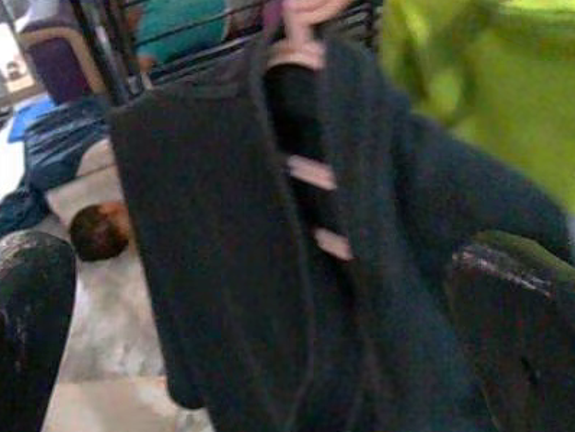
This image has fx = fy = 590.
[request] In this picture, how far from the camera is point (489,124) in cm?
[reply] Approx. 39.8 centimetres
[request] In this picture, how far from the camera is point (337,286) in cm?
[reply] Approx. 26.2 centimetres
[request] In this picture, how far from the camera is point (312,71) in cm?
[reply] Approx. 22.2 centimetres
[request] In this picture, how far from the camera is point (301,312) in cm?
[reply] Approx. 28.7 centimetres
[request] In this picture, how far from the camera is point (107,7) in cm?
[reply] Approx. 82.7 centimetres
